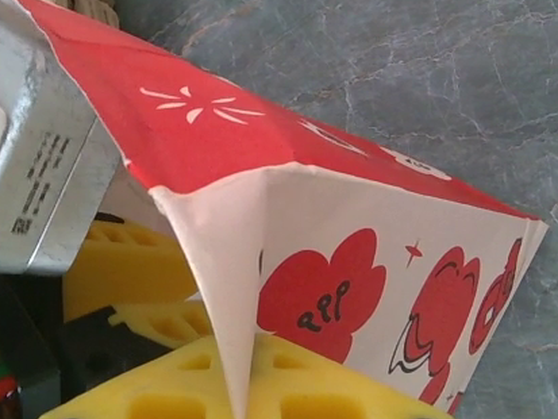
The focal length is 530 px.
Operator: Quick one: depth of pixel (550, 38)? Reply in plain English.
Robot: The image puts pixel (550, 38) at a depth of 30.1 centimeters.
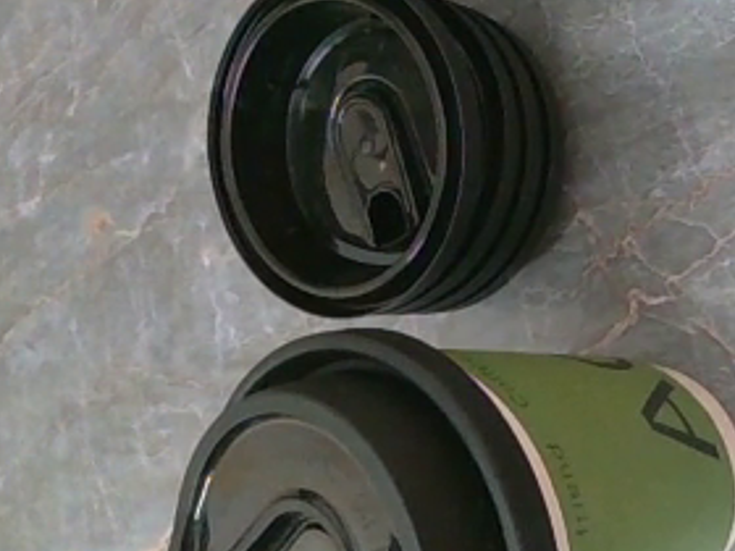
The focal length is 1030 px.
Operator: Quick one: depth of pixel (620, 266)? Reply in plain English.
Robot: The image puts pixel (620, 266) at a depth of 27.6 centimeters.
